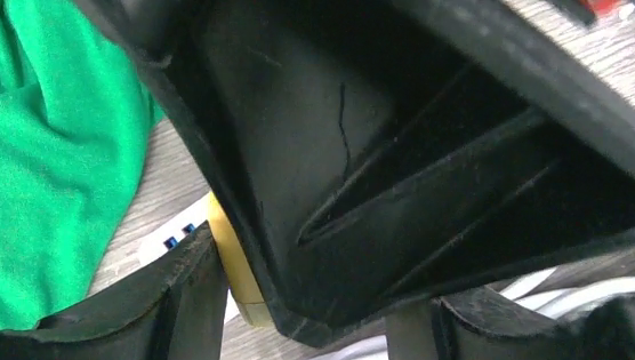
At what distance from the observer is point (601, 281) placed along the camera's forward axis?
22.1 cm

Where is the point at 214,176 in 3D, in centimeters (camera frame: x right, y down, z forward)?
(-1.5, 0.0, 7.0)

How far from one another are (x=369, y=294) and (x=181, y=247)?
54 millimetres

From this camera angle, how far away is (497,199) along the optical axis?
0.07 metres

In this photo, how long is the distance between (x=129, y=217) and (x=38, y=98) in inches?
2.61

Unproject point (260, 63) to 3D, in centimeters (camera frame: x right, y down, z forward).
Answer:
(-0.7, -1.5, 6.3)

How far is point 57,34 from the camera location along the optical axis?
0.20 meters

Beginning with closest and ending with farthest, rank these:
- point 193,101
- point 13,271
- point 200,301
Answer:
point 193,101 < point 200,301 < point 13,271

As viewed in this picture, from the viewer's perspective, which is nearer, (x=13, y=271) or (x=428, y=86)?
(x=428, y=86)

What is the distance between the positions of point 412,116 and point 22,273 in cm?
21.0

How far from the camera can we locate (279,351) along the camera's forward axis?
23.3cm

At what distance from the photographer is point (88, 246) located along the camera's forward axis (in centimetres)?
21.9

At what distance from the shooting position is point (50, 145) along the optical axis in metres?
0.21

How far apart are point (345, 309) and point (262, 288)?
0.053ft

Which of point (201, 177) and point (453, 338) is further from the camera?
point (201, 177)

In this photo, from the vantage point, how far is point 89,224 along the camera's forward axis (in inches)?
8.55

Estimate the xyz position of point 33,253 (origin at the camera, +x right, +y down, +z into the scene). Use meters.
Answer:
(-0.126, 0.032, 0.215)

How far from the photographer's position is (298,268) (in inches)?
3.44

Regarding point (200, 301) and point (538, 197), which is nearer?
point (538, 197)

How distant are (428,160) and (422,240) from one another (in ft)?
0.06

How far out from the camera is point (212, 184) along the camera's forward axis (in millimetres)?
72

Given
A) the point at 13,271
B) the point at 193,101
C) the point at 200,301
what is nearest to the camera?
the point at 193,101
